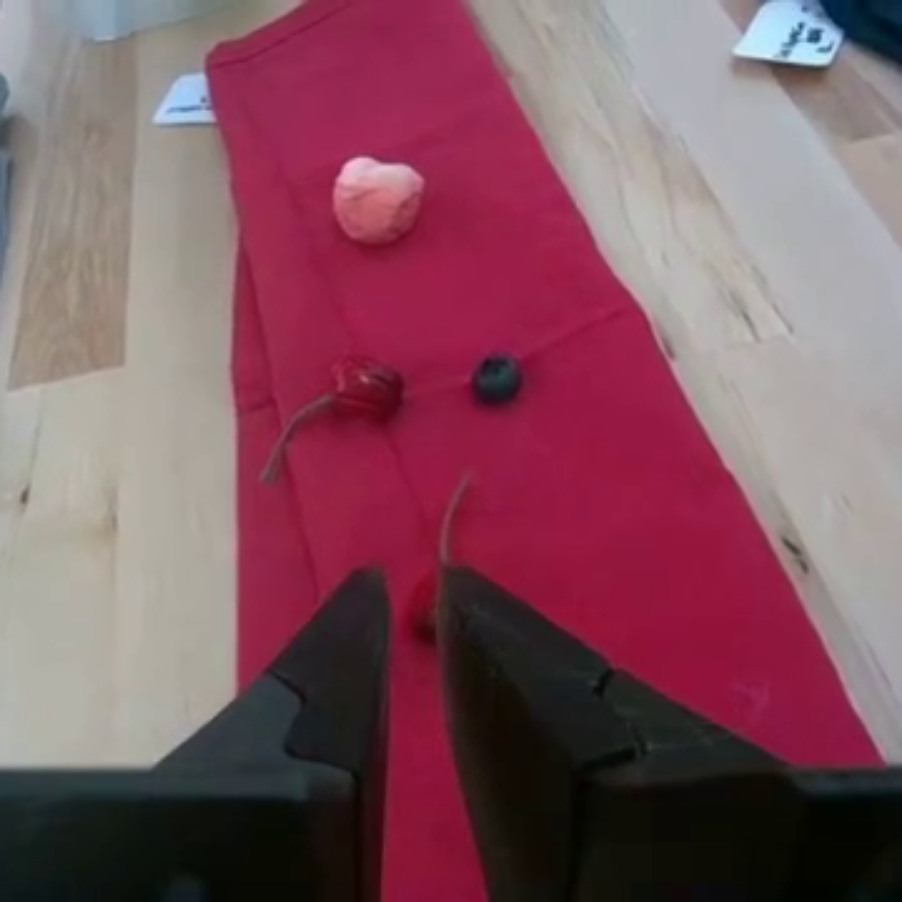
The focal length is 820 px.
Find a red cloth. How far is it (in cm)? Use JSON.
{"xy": [607, 524], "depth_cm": 21.7}
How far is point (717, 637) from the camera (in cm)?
19.2
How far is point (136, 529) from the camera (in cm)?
25.6
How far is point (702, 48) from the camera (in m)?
0.332
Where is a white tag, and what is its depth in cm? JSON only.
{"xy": [795, 38], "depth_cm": 32.1}
